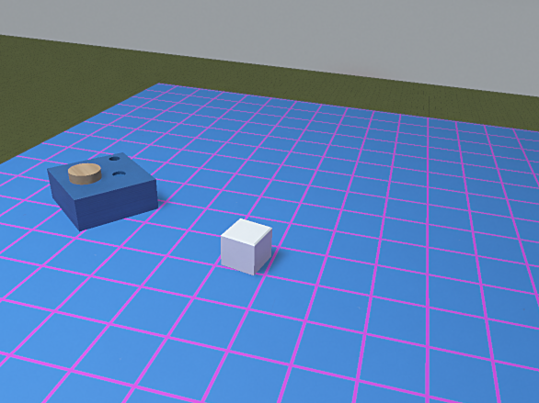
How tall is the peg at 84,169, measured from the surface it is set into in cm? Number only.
1.0

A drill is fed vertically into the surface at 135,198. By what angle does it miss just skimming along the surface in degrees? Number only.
0

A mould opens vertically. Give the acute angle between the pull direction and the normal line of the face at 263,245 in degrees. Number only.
90

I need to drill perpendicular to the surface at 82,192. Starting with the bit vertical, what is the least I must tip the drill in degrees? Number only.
1

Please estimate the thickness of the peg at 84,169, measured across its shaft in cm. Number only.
3.1

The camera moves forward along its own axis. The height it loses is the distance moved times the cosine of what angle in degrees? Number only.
61

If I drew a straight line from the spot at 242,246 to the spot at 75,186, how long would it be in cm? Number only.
18.7

